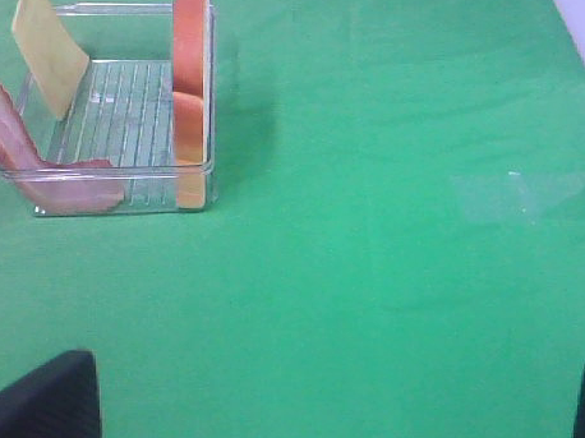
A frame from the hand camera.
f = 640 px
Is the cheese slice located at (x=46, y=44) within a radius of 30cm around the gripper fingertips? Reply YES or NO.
NO
